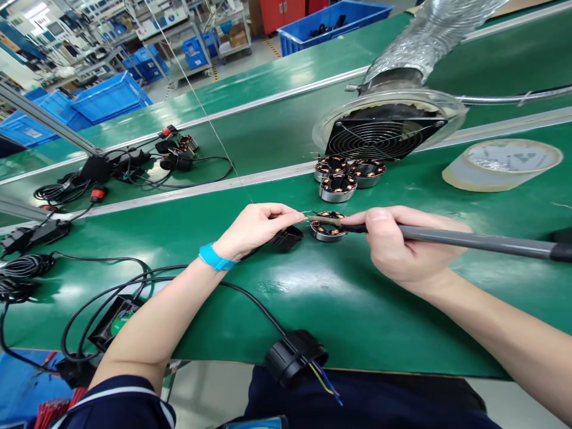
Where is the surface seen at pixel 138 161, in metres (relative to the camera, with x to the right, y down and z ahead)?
(-0.480, -0.238, 0.514)

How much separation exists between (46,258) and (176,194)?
411 millimetres

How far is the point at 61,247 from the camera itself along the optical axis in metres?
0.369

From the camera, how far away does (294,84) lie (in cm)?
68.2

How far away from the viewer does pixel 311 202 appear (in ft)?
1.268

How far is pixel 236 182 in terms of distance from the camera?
1.420 feet

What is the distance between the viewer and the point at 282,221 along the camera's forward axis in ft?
0.848

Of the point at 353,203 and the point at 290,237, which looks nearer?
the point at 290,237

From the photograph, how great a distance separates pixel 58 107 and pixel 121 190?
4.330 feet

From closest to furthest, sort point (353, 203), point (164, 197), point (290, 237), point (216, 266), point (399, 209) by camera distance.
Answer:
1. point (399, 209)
2. point (216, 266)
3. point (290, 237)
4. point (353, 203)
5. point (164, 197)

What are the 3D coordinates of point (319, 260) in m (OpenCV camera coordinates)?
(0.048, 0.096, 0.324)

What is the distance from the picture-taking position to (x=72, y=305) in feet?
0.944

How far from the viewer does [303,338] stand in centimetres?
21.7

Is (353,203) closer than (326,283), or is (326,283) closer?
(326,283)

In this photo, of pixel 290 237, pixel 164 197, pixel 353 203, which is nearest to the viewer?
pixel 290 237

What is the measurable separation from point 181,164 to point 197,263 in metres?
0.378

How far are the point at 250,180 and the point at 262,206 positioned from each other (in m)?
0.193

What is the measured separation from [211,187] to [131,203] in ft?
0.806

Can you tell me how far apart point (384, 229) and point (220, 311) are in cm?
27.9

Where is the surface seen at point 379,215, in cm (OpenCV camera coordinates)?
(7.6, 0.1, 19.1)

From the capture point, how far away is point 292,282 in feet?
0.994

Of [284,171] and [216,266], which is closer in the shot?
[216,266]

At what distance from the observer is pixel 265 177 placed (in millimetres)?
431
